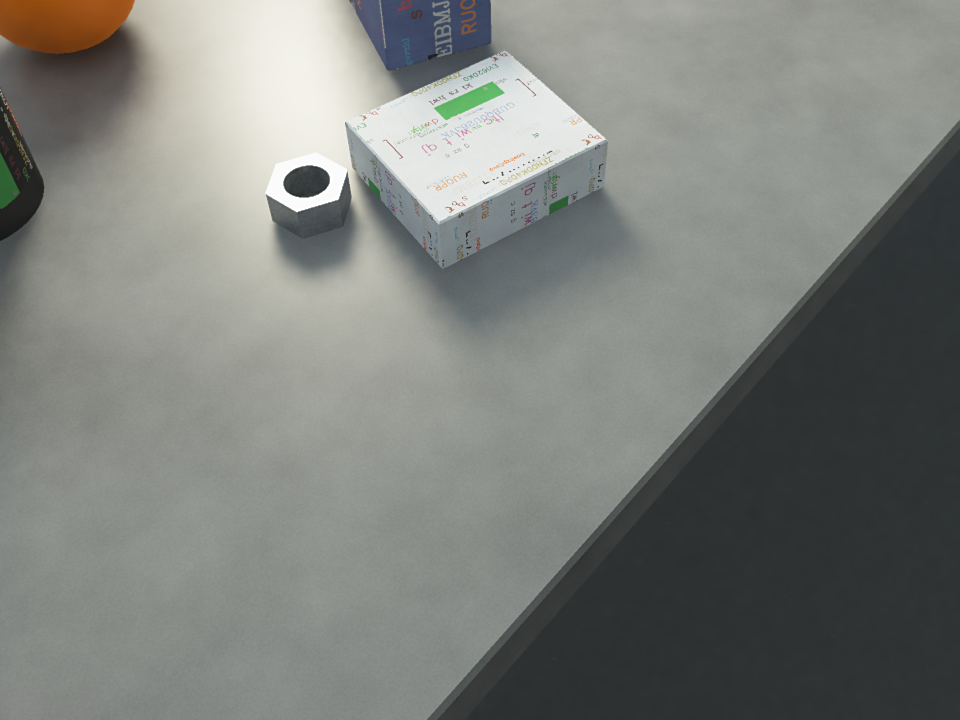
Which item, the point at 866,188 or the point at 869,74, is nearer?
the point at 866,188

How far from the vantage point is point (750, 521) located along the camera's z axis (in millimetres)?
1289

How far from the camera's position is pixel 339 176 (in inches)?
18.70

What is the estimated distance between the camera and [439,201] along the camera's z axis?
0.45 m

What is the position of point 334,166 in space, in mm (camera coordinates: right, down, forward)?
(-64, -85, 479)

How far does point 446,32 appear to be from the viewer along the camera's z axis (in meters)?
0.54

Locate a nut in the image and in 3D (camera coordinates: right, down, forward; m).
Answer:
(305,182), at (-0.078, -0.079, 0.488)

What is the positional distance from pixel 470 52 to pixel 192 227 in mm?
171

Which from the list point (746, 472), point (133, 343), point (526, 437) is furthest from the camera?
point (746, 472)

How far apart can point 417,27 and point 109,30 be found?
0.15m

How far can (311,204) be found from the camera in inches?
18.31

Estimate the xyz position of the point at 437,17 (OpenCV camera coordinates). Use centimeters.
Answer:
(-2.1, -16.7, 53.1)

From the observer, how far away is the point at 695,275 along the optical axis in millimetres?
457

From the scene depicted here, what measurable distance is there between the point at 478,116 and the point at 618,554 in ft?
2.86

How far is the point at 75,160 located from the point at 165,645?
25.3 cm

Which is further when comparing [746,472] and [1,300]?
[746,472]

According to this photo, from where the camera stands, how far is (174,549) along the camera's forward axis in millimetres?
386

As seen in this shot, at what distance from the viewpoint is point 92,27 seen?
531 mm
